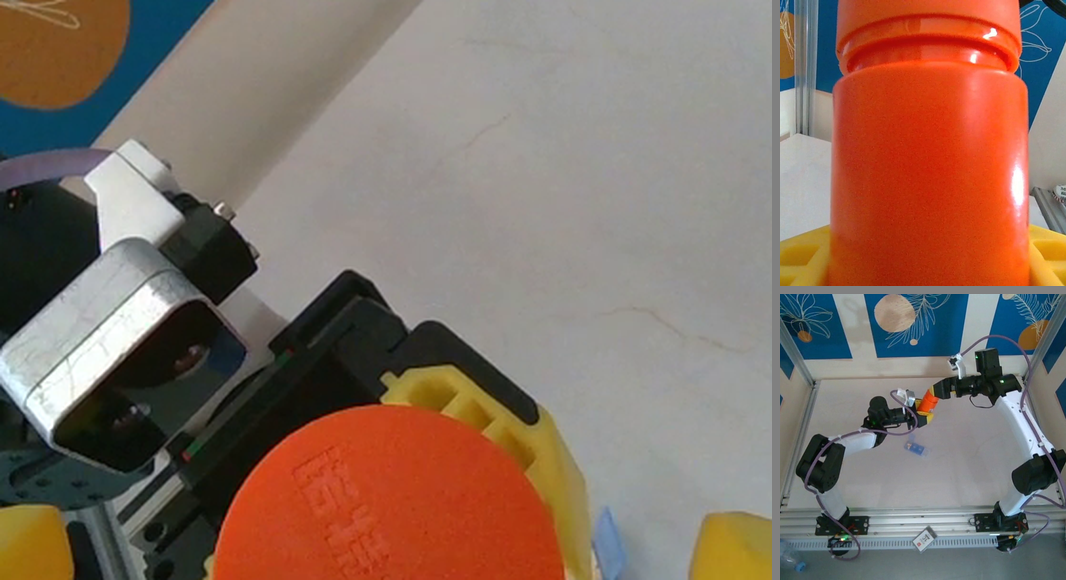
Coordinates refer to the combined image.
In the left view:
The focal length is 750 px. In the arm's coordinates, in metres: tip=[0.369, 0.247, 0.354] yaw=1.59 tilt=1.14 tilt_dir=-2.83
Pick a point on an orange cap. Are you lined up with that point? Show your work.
Orange cap: pixel (393, 572)
Spot straight below the gripper: (424, 562)
Gap right in the picture ≈ -0.004 m
Gap up in the picture ≈ -0.001 m
Picture right, in the arm's axes = (cos(yaw), sin(yaw)) = (cos(1.59), sin(1.59)) = (-0.019, 1.000)
Picture up, in the arm's axes = (-sin(yaw), cos(yaw)) = (-1.000, -0.019)
Move = gap right * picture right + gap up * picture up = -0.004 * (-0.019, 1.000) + (-0.001) * (-1.000, -0.019) = (0.001, -0.004) m
Target = tip + move = (0.369, 0.247) + (0.001, -0.004) = (0.370, 0.243) m
Length of the move = sqrt(0.001^2 + (-0.004)^2) = 0.004 m
Lined up (within 0.02 m)? 0.004 < 0.02, so yes
